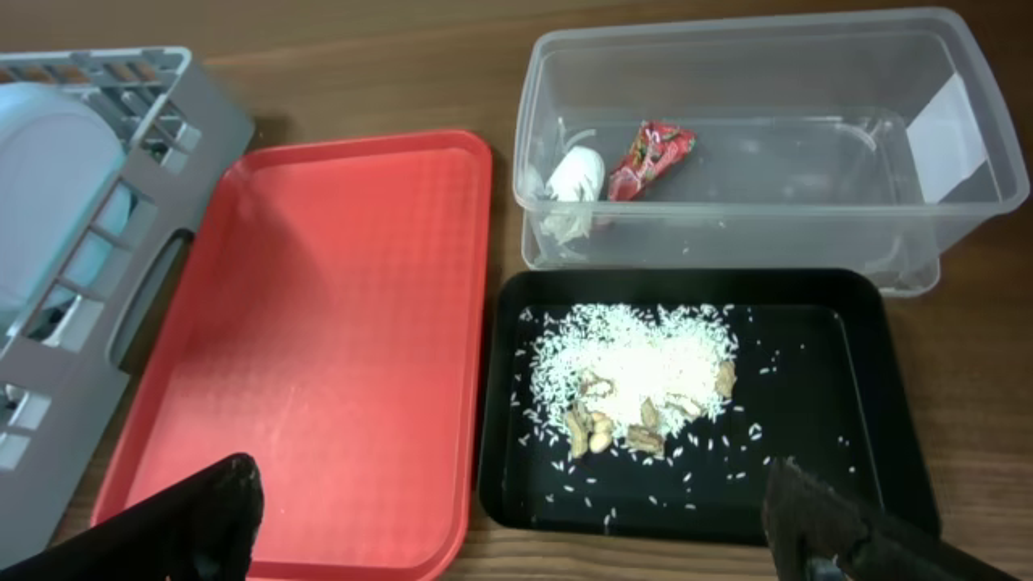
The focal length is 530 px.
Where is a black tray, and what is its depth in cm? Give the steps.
Location: (827, 404)
Edges: (485, 406), (906, 406)
Span in pixels = 906 - 485 = 421 px
True span ≈ 27.2 cm
Depth = focal length · true span / span in pixels = 530 · 27.2 / 421 = 34.2 cm
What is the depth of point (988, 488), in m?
0.33
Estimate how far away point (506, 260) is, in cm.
46.3
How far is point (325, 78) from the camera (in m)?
0.62
